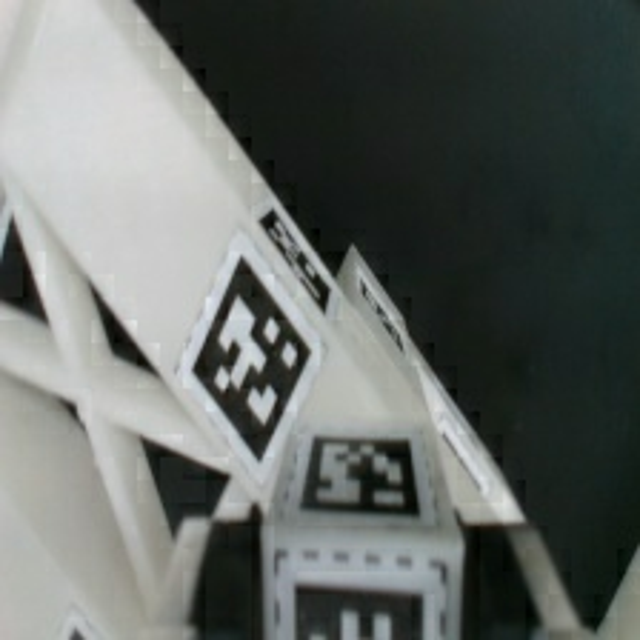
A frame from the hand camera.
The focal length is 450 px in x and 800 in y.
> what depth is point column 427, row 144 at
189 millimeters
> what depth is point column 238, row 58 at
187 millimeters
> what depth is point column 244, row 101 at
189 millimeters
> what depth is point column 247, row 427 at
102 millimeters
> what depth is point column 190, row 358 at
101 millimeters
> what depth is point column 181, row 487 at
213 millimeters
